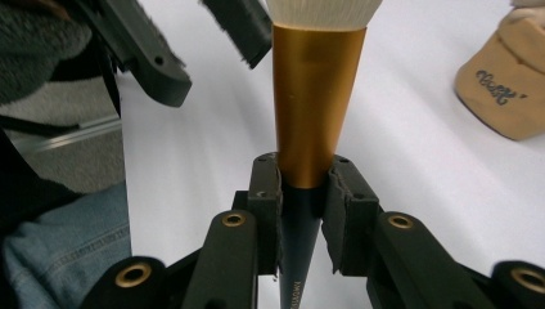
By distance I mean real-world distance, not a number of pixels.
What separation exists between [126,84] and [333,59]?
28.9 cm

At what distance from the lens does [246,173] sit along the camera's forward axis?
221 mm

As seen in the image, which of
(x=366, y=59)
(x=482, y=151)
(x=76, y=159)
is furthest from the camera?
(x=76, y=159)

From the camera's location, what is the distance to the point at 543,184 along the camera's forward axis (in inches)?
7.61

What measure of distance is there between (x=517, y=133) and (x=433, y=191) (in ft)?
0.26

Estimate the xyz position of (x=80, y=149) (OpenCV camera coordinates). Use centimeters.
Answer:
(-65.2, -1.8, 94.5)

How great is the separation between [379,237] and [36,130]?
1.25 m

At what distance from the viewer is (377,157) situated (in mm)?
218

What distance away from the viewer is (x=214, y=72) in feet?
0.95

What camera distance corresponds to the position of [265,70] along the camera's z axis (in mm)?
285

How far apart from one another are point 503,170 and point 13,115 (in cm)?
146.6

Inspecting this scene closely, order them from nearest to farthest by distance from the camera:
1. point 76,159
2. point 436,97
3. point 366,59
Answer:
point 436,97 < point 366,59 < point 76,159

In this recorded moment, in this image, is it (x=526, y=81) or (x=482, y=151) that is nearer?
(x=526, y=81)

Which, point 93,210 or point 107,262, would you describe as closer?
point 107,262

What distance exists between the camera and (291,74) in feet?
0.22

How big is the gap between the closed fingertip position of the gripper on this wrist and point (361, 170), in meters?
0.12

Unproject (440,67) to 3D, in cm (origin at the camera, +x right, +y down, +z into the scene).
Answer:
(16.2, -8.4, 26.6)

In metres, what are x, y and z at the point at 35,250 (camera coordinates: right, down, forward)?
(-0.232, 0.093, 0.272)

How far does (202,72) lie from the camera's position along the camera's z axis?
292mm

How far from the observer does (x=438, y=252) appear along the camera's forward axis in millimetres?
58

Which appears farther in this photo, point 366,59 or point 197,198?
point 366,59

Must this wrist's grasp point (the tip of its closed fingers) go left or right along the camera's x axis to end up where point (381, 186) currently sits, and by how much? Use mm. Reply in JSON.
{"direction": "right", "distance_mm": 71}

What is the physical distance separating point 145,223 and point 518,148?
0.939ft

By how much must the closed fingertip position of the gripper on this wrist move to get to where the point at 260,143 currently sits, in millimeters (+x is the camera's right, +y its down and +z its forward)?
(-18, -18, 124)

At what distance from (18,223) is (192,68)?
0.25m

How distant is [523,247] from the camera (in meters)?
0.17

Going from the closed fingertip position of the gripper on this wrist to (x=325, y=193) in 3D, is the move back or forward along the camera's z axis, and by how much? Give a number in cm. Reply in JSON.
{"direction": "back", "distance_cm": 1.8}
